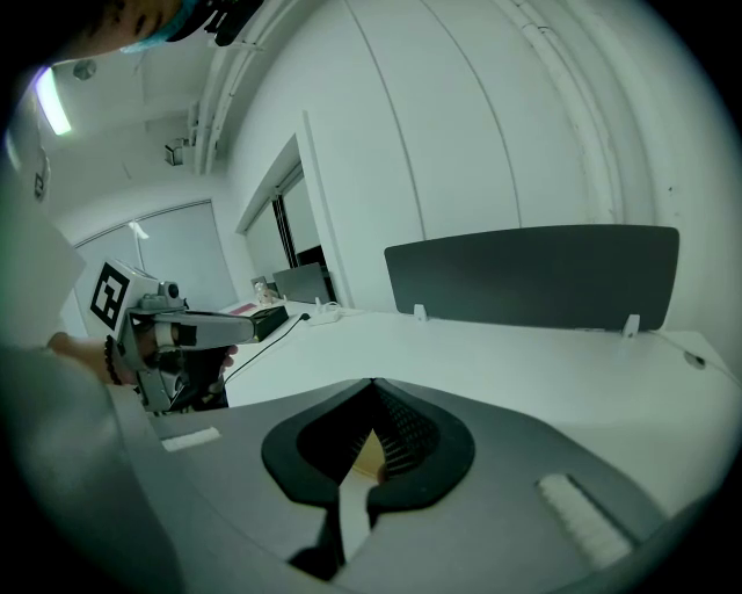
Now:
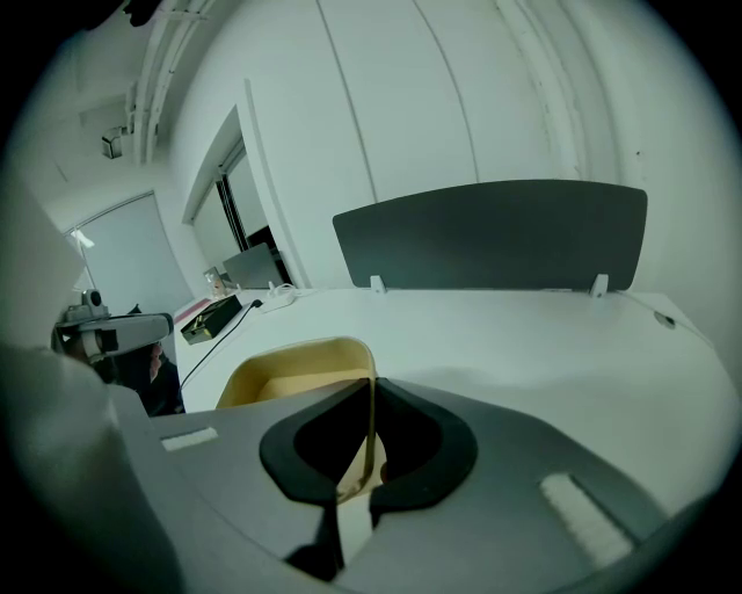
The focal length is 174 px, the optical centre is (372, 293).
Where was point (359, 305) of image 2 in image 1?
[402, 331]
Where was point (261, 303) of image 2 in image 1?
[309, 317]
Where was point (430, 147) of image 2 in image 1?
[475, 188]
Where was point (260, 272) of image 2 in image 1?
[308, 287]
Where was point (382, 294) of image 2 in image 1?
[424, 321]
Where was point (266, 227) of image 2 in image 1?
[317, 247]
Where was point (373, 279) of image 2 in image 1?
[417, 307]
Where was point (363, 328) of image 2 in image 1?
[405, 353]
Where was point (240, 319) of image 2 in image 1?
[289, 329]
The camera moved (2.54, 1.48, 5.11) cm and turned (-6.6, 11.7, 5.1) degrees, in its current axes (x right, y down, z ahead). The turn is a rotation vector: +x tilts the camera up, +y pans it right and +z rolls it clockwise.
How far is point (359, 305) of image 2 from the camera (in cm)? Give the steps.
Match in image 1: (402, 331)
Lens distortion: small
With the camera's turn undone = (402, 331) rotated by (6.6, -11.7, -5.1) degrees = (368, 309)
Parallax in x = 368 - 359 = 9 px, too small to triangulate
Depth ≈ 50.3 cm
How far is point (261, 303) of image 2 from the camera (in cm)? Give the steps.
Match in image 1: (309, 317)
Lens distortion: too large to triangulate
Depth ≈ 64.4 cm
